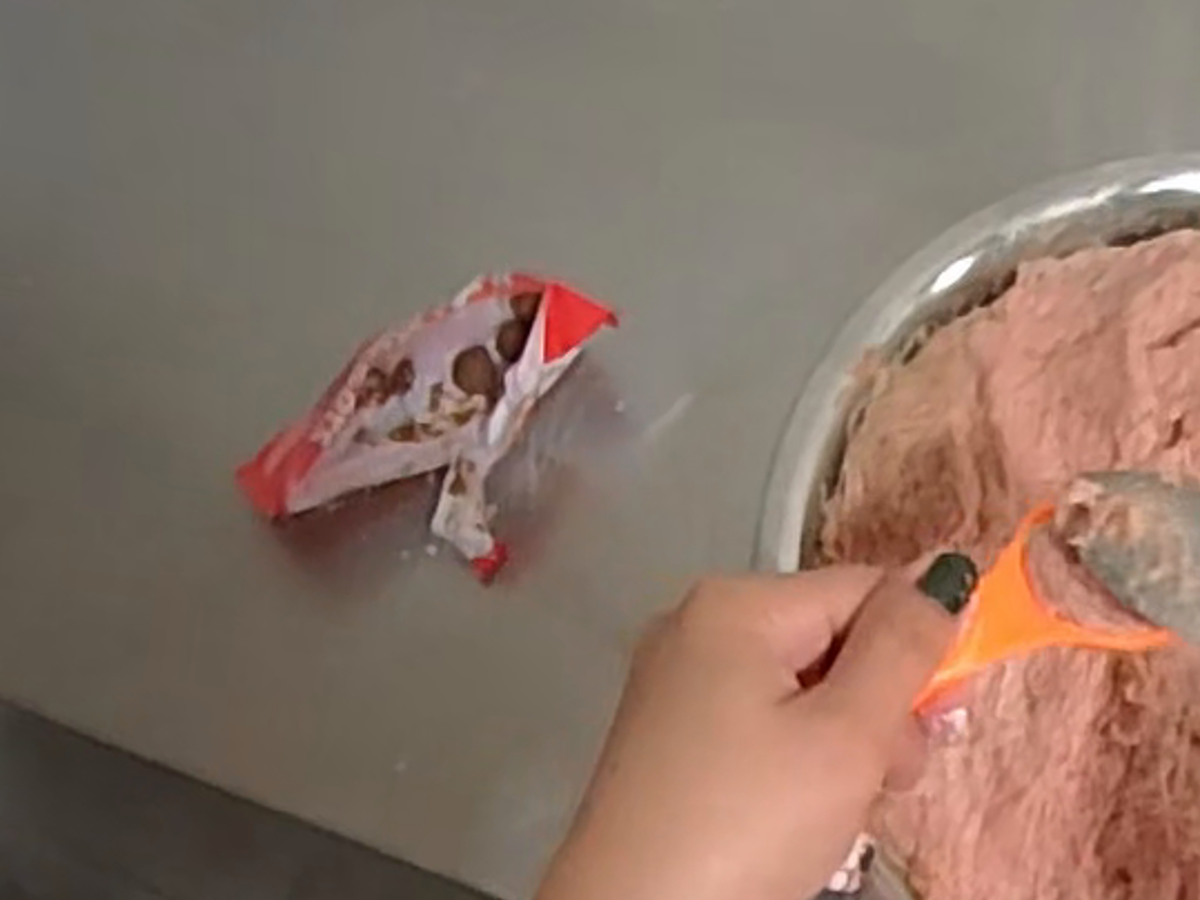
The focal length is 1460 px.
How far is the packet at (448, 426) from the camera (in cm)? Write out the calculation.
Opposite edges: (239, 485), (615, 316)
Actual span: about 15.4 cm
Span in the image = sqrt((615 - 239)^2 + (485 - 316)^2) = 412 px
Distance from the camera = focal length * actual span / span in the image = 1460 * 15.4 / 412 = 54.6 cm
